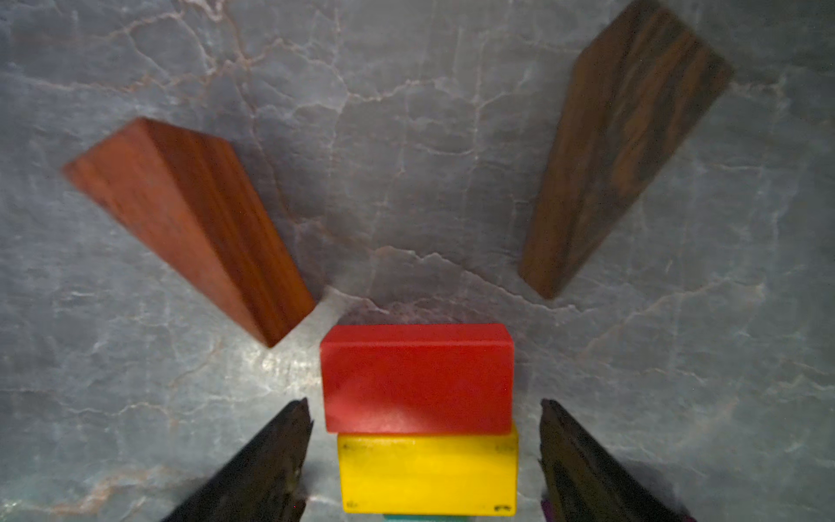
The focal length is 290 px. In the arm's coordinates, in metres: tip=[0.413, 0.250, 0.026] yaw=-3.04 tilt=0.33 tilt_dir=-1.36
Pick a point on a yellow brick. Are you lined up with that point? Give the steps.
Yellow brick: pixel (404, 473)
Spot straight below the gripper: (419, 423)
Offset right in the image ≈ -0.005 m
Offset up in the image ≈ -0.016 m
Image right, in the arm's axes = (cos(yaw), sin(yaw)) = (cos(-3.04), sin(-3.04)) = (-0.995, -0.101)
Image up, in the arm's axes = (-sin(yaw), cos(yaw)) = (0.101, -0.995)
Move = offset right × image right + offset up × image up = -0.005 × (-0.995, -0.101) + (-0.016) × (0.101, -0.995) = (0.003, 0.016) m
New position = tip + move = (0.413, 0.250) + (0.003, 0.016) = (0.416, 0.266) m
Length of the move = √(0.003² + 0.016²) = 0.016 m
Lined up (within 0.02 m)? 0.016 < 0.02, so yes
